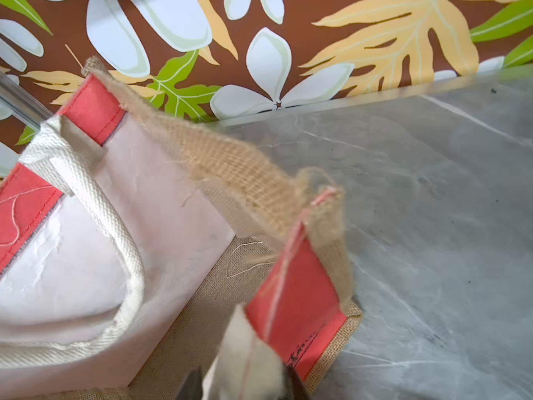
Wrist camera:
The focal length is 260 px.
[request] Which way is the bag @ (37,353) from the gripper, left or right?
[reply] That's left.
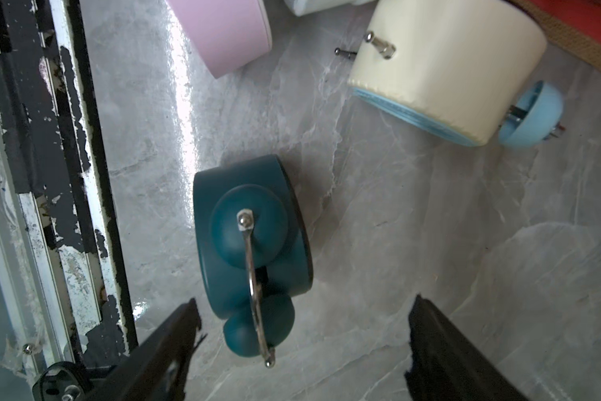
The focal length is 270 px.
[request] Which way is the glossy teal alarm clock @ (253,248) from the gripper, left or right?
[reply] That's left.
